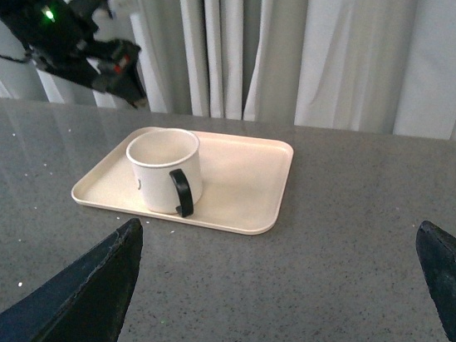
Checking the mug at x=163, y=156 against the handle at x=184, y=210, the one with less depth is the handle.
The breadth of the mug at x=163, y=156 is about 8.4 centimeters.
